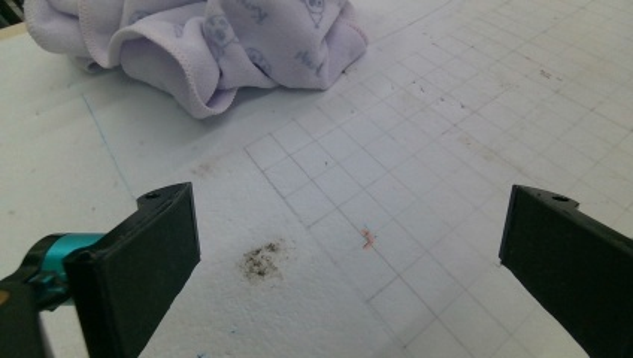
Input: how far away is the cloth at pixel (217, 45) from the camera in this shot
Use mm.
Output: 210 millimeters.
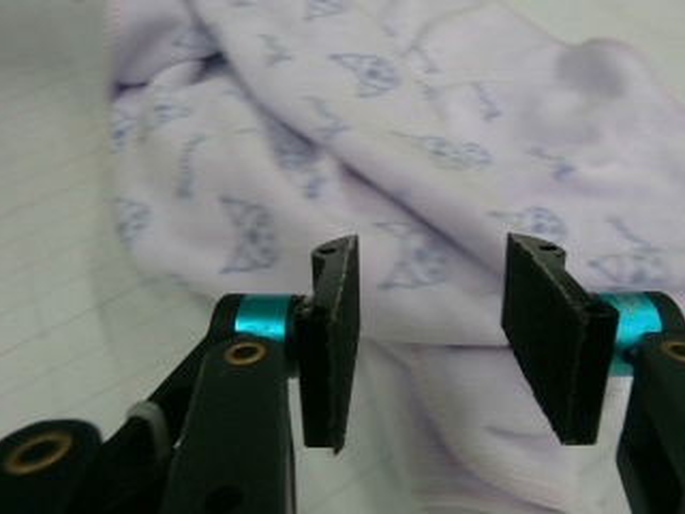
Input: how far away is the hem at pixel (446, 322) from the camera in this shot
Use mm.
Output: 162 millimeters.
